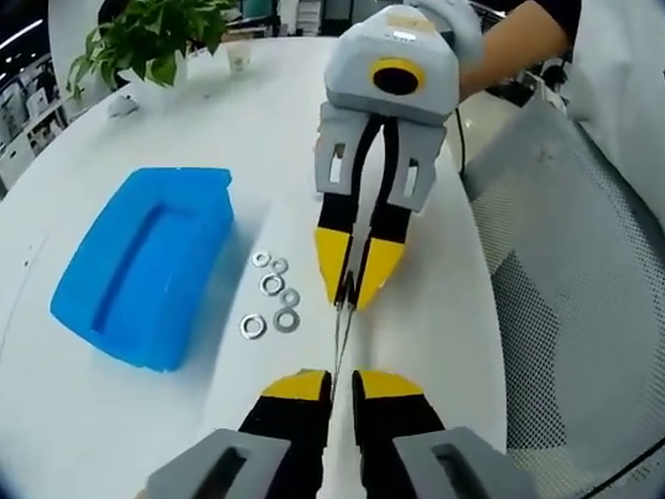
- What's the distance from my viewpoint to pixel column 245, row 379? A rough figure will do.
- Approx. 6 inches
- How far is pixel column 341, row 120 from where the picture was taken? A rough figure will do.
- Approx. 6 inches
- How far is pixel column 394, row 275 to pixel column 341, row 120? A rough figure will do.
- Approx. 5 inches
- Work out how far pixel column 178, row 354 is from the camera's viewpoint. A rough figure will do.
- Approx. 6 inches
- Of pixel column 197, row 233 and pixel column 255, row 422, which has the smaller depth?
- Pixel column 255, row 422
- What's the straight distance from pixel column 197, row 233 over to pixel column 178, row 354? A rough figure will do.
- Approx. 3 inches
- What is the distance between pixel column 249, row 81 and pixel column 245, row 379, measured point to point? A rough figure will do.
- Approx. 25 inches
